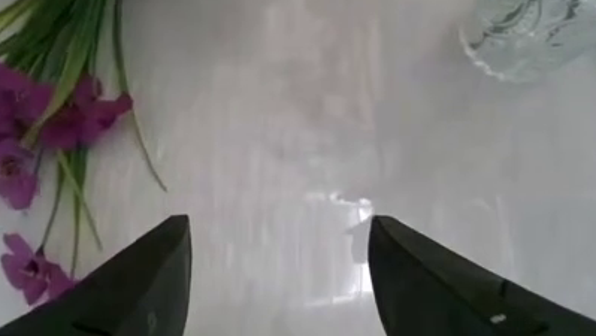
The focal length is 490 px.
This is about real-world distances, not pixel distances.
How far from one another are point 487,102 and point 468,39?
0.035 meters

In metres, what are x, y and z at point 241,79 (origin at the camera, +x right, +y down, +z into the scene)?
(-0.030, -0.046, 0.249)

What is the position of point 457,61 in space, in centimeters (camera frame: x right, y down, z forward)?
(8.5, -5.7, 27.0)

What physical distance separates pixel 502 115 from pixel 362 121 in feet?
0.241

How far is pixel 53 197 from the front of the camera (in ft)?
0.707

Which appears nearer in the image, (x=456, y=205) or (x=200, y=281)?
(x=200, y=281)

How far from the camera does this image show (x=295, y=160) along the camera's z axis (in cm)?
23.8

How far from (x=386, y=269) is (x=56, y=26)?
8.69 inches

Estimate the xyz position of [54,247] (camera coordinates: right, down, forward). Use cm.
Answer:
(-11.1, 3.6, 20.8)

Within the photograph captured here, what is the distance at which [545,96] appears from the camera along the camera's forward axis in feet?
0.884

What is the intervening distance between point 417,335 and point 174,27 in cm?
21.7

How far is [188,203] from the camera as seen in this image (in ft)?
0.735

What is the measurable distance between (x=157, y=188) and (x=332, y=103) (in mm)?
98

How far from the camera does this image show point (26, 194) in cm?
21.2

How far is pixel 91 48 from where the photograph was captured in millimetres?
240

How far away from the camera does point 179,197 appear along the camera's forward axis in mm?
224

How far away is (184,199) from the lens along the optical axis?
0.224m

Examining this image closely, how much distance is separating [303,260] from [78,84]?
0.139 meters

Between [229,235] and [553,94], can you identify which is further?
[553,94]

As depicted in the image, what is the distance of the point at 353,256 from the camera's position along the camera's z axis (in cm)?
22.6

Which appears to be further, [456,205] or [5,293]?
[456,205]
